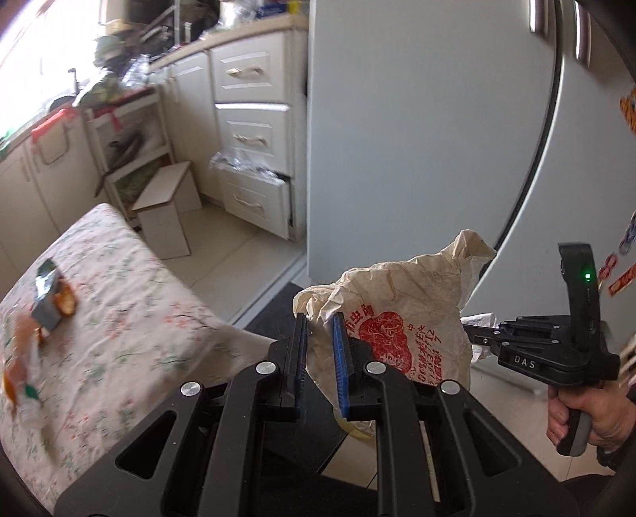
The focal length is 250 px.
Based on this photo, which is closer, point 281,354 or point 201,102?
point 281,354

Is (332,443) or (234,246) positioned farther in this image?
(234,246)

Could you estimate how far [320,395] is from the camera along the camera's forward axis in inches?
21.54

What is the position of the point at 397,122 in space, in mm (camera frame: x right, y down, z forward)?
(124, -207, 317)

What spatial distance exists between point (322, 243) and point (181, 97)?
863 millimetres

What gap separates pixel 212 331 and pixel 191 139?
3.205 ft

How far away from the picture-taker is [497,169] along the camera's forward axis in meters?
0.264

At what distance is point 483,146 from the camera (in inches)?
10.18

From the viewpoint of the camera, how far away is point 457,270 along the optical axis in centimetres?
14.0

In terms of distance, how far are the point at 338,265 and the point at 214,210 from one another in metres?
0.788

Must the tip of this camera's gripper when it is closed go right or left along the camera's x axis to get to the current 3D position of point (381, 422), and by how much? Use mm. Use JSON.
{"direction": "right", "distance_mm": 21}

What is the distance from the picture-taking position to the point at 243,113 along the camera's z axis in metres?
0.642

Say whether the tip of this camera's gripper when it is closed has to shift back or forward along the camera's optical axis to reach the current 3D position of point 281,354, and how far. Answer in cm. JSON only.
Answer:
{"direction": "back", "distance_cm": 4.2}

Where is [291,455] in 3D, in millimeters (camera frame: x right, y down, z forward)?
(-57, 460, 433)

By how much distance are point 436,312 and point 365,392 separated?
0.296 feet

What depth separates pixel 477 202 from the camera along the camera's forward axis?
31.3cm

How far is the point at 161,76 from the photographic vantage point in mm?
706

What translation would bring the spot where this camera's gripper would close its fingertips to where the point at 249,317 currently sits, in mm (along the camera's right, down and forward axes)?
(-202, 144, 582)

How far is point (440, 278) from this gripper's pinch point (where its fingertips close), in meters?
0.083

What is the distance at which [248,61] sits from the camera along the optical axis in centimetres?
50.6

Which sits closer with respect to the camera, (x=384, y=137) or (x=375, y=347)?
(x=375, y=347)

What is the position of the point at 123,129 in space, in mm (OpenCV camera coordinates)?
(-910, -609, 768)

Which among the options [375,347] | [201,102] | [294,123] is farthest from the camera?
[201,102]

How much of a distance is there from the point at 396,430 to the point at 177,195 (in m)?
1.232

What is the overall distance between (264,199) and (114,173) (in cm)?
75.4

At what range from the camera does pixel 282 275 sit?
2.745 ft

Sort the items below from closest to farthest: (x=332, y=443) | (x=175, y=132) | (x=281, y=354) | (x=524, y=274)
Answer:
(x=281, y=354) < (x=524, y=274) < (x=332, y=443) < (x=175, y=132)
